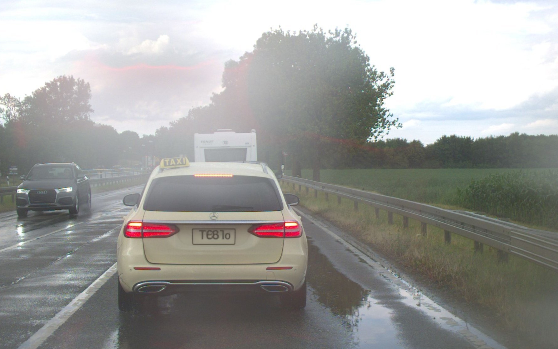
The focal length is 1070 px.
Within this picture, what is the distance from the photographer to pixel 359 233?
2177 centimetres

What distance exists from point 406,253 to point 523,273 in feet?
12.9

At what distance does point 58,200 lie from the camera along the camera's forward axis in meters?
32.3

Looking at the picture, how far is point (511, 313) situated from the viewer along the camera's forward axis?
388 inches

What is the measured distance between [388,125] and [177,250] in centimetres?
6301

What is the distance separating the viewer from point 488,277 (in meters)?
12.0

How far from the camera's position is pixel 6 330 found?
9.64m

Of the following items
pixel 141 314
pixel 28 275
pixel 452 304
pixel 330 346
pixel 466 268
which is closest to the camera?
pixel 330 346

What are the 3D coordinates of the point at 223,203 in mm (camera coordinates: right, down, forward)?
(-492, 257, 9553)

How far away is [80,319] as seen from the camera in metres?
10.2

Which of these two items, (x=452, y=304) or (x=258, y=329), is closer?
(x=258, y=329)

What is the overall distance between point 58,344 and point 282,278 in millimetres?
2015

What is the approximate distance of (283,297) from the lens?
31.2 feet

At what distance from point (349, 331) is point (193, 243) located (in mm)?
1592

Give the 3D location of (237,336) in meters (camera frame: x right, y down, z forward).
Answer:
(-0.37, 1.41, 9.40)

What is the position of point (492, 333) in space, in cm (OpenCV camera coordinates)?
(186, 138, 936)

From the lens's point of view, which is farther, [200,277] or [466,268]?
[466,268]

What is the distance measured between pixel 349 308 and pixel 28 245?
11578mm

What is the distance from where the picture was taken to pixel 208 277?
943cm

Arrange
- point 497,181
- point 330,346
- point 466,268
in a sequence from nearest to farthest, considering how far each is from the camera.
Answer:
point 330,346 → point 466,268 → point 497,181

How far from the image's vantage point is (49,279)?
13.7 m

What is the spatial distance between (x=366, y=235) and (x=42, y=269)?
760cm
